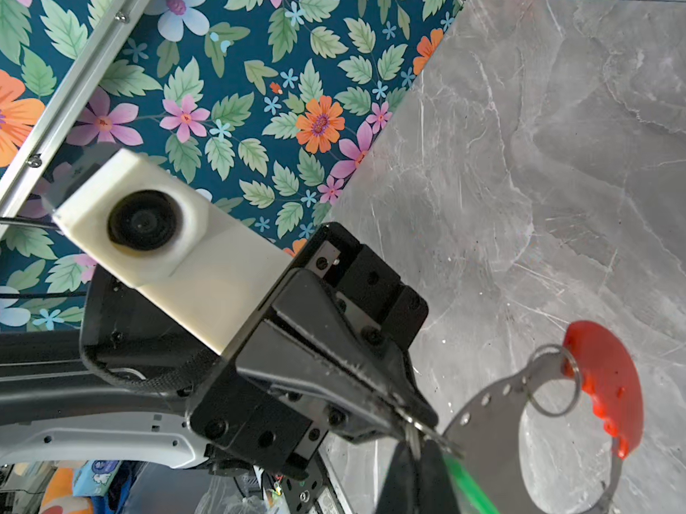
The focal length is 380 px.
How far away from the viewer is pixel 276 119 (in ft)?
2.320

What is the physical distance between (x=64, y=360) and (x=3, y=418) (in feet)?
0.137

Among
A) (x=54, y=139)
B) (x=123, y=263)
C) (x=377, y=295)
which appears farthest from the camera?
(x=54, y=139)

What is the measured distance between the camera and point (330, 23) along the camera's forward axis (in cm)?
66.4

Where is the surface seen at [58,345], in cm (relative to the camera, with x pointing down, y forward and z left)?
(5.8, 31.5, 19.6)

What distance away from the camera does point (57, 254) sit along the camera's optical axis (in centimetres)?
67.8

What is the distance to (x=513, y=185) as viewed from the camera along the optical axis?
45.9 centimetres

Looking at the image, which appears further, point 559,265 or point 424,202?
point 424,202

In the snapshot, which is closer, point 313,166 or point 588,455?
point 588,455

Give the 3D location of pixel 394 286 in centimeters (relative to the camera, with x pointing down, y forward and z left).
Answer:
(1.4, 19.8, -2.9)

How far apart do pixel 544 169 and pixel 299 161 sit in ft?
1.542

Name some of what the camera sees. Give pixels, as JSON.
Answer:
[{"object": "red segment", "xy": [608, 379]}]

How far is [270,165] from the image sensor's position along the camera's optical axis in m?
0.742

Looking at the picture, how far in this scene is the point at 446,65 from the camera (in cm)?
63.9

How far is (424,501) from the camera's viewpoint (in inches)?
2.81

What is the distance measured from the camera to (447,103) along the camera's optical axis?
0.603 meters

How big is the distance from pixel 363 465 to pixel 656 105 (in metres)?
0.534

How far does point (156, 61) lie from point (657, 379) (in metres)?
0.727
